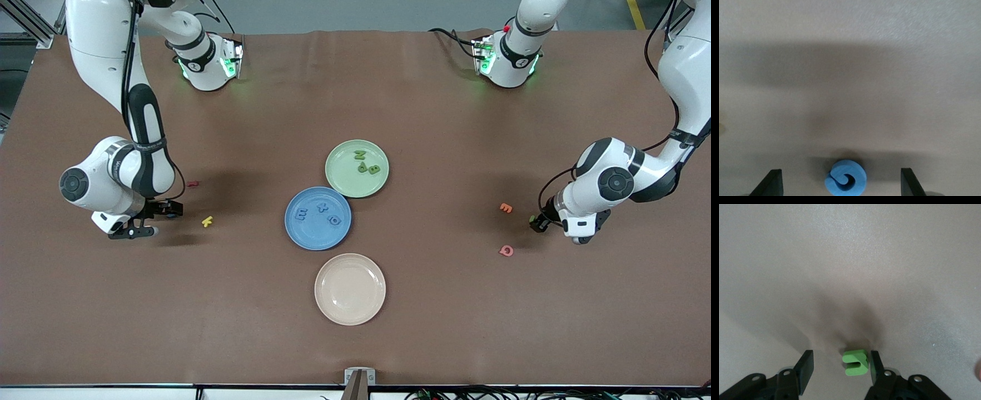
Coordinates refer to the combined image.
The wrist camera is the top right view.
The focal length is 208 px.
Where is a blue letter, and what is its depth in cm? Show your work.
Position in the image: (846, 180)
Endpoints: (830, 170), (864, 189)
Span in the image = sqrt((864 - 830)^2 + (189 - 170)^2) = 39 px
True span ≈ 3.0 cm
Depth = focal length * true span / span in the image = 208 * 3.0 / 39 = 16.0 cm
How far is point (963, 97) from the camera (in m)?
0.149
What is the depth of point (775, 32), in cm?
14.2
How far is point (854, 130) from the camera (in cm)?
15.8
